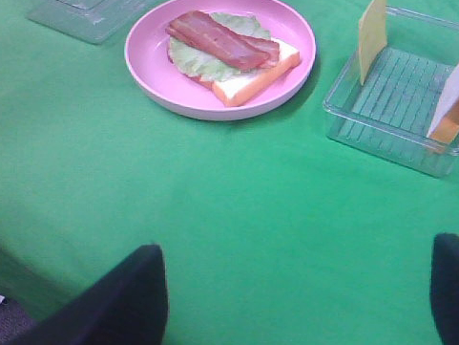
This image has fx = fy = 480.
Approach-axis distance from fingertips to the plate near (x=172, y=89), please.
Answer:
roughly 39.5 centimeters
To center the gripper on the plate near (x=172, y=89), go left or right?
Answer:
left
